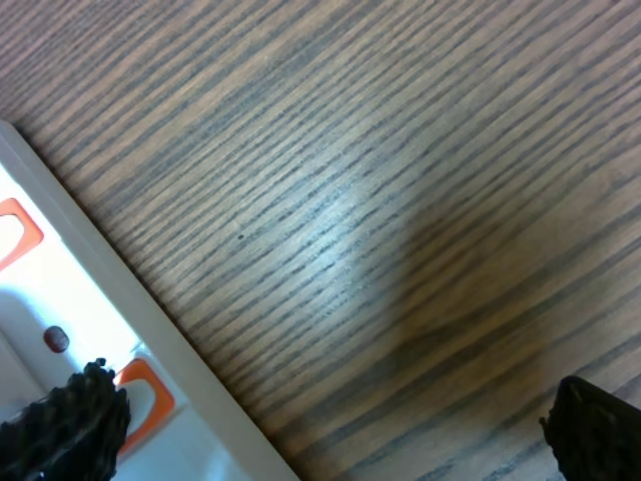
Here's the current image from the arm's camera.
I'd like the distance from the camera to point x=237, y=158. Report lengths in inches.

4.8 in

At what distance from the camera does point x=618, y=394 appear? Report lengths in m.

0.103 m

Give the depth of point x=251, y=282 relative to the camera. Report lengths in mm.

121 mm

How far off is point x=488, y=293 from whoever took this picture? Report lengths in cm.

10.9 cm

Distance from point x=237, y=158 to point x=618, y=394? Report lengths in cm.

11.7 cm

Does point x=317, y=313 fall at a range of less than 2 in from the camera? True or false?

False

